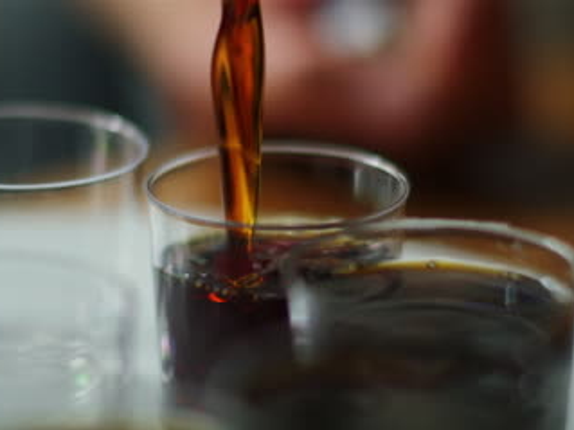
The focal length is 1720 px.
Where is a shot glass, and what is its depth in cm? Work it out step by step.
Location: (249, 283)
Edges: (159, 326), (358, 150)
Apparent span = √((358 − 159)² + (326 − 150)²) = 266 px
Actual span ≈ 4.8 cm
Depth = focal length × actual span / apparent span = 1720 × 4.8 / 266 = 31.0 cm
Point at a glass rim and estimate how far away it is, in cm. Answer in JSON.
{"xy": [461, 225], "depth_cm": 28.3}
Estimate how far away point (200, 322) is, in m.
0.308
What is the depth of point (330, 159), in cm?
33.2
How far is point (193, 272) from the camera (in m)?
0.310
